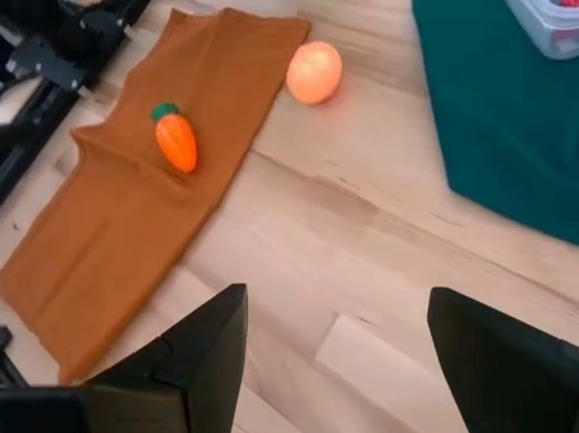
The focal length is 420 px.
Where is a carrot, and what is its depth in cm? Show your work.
Position in the image: (174, 129)
Edges: (157, 144), (191, 132)
Span in the image = √((191 - 157)² + (144 - 132)²) = 36 px
Physical span ≈ 3.8 cm
Distance from the camera = focal length × physical span / span in the image = 420 × 3.8 / 36 = 44.3 cm
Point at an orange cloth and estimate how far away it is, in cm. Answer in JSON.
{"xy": [114, 229], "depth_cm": 46.2}
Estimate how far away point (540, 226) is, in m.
0.298
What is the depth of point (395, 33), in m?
0.413
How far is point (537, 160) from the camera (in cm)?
30.5
